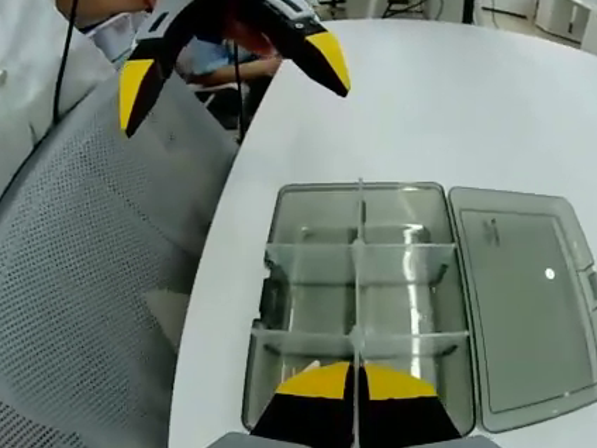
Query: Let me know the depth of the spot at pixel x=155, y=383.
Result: 20.5 centimeters
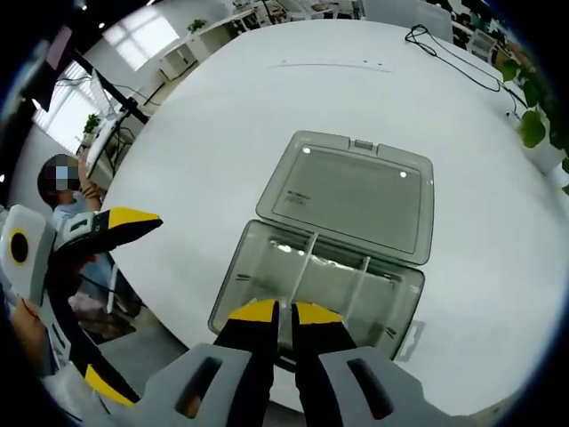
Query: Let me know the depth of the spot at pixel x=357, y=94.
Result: 24.4 centimeters
